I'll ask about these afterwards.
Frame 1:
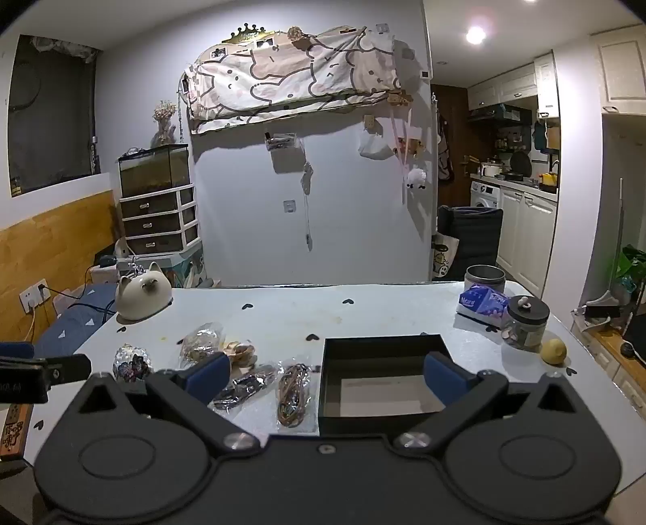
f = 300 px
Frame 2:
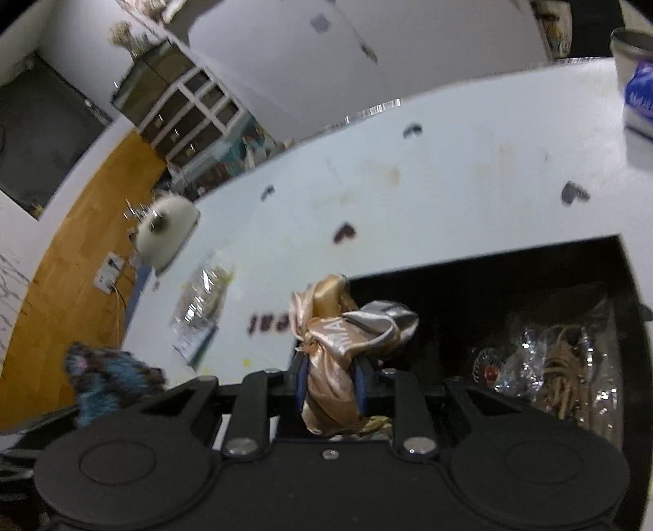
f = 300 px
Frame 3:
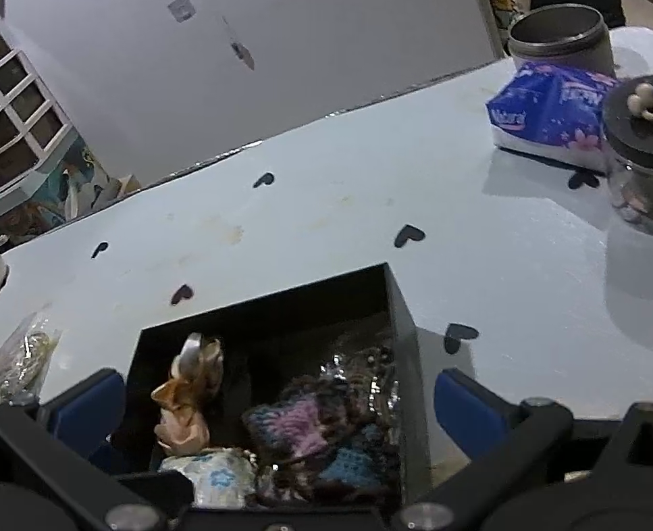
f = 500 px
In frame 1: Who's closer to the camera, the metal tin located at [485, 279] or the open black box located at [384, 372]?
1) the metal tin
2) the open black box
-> 2)
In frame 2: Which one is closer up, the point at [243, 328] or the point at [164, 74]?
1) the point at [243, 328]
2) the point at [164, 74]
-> 1)
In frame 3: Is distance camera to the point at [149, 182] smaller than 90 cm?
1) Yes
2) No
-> 2)
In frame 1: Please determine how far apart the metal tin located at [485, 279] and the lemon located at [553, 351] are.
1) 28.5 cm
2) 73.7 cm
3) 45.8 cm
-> 1)
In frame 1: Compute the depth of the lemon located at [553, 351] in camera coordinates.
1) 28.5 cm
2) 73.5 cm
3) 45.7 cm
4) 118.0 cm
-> 3)
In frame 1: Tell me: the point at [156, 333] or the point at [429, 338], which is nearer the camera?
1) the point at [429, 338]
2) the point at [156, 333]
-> 1)
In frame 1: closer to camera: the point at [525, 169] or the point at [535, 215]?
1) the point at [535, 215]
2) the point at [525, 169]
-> 1)
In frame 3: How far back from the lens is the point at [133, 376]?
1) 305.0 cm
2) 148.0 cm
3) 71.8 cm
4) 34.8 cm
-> 4)
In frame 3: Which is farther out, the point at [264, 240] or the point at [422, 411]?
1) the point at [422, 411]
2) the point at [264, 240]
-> 2)
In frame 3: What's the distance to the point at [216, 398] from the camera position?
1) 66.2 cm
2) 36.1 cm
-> 2)
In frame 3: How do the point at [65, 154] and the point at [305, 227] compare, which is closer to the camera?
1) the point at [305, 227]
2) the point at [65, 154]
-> 1)
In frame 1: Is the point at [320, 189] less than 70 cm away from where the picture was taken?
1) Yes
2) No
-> 2)
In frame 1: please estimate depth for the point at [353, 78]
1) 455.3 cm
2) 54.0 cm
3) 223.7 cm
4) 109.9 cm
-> 4)
